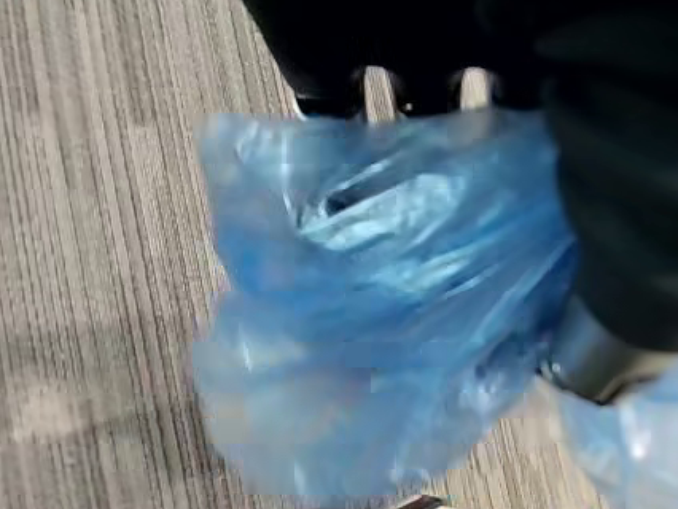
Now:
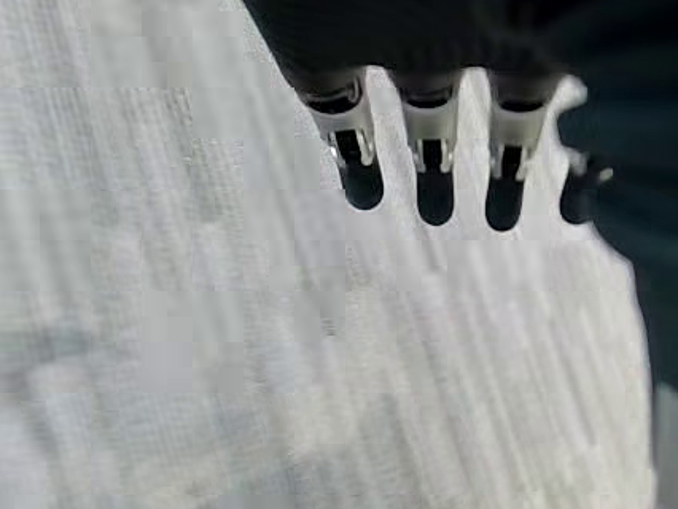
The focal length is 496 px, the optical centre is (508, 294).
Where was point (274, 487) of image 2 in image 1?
[177, 421]
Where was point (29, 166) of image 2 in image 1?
out of view
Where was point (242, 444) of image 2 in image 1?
[144, 367]
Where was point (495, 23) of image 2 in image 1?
on the gripper
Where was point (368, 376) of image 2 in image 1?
hidden
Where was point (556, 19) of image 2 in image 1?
on the gripper
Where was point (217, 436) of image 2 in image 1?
[114, 353]
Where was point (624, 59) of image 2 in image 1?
on the gripper
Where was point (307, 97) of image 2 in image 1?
on the gripper
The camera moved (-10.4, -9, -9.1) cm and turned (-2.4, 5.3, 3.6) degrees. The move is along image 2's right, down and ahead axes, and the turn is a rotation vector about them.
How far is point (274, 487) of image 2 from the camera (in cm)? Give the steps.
Same point in image 1: (177, 421)
Lens distortion: small
Without the rotation = (177, 421) rotated by (2.4, -5.3, -3.6) degrees = (119, 430)
Parallax in x = 119 - 274 = -155 px
Pixels from centre = 119 - 508 = -389 px
Depth = (focal length × move right - pixels from centre × move ahead) / parallax = (496 × (-10.4) - (-389) × (-9.1)) / (-155) = (-5158.4 - 3539.9) / (-155) = -8698.3 / (-155) = 56.1 cm
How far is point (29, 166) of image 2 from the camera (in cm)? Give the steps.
Same point in image 1: out of view, so can't triangulate
Depth ≈ 47.7 cm
